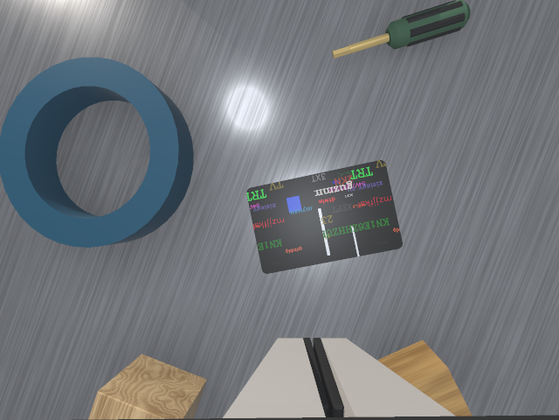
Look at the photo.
Question: How do the cube at 427,375 and the card at 324,217 compare, which is closer to the camera?
Answer: The cube.

Question: What's the spatial distance between the cube at 427,375 and the card at 324,217?
Answer: 0.10m.

Question: i need the depth for the spot at pixel 236,191
Answer: 0.20m.

